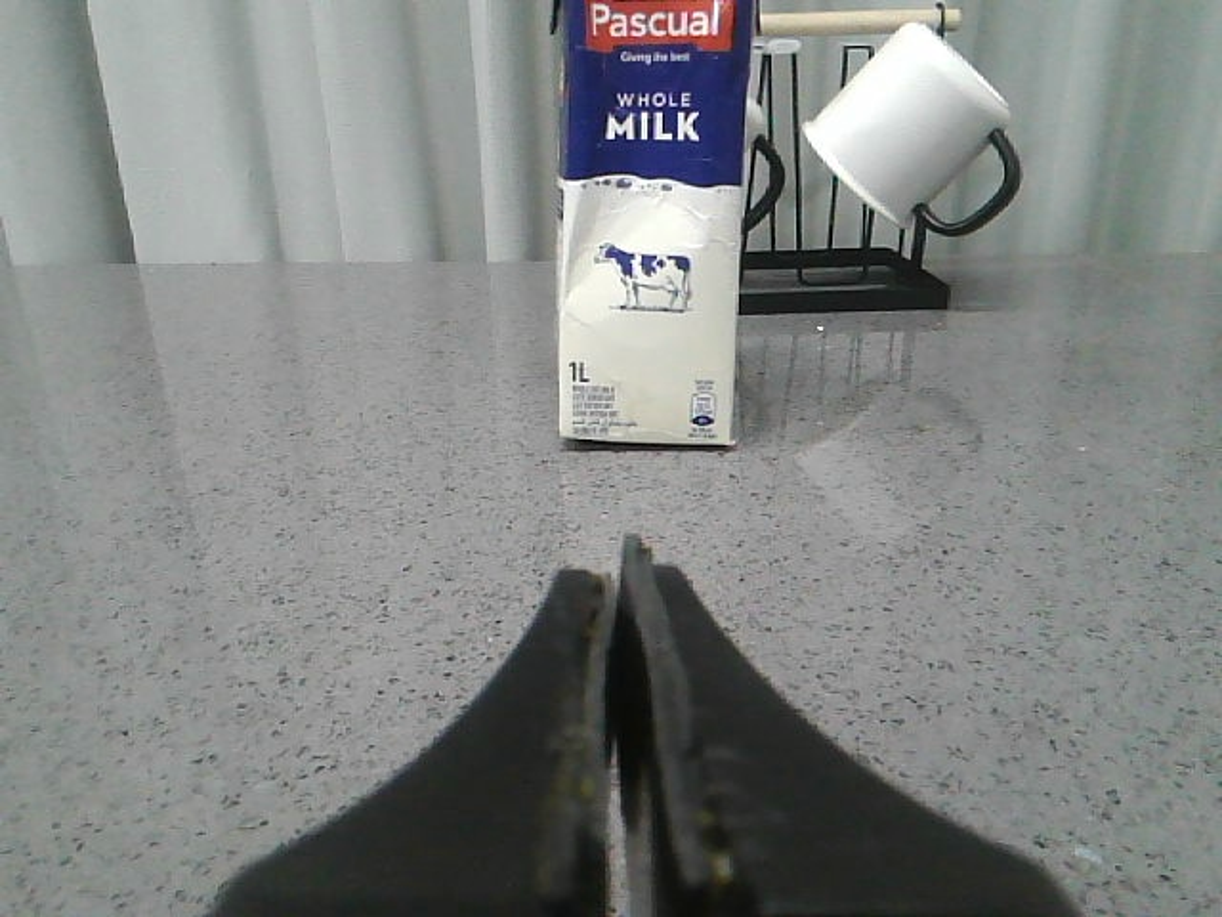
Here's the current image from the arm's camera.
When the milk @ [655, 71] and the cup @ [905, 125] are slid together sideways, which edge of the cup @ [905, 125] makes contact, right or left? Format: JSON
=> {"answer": "left"}
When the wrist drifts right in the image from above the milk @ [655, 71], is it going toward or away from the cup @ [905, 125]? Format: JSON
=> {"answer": "toward"}
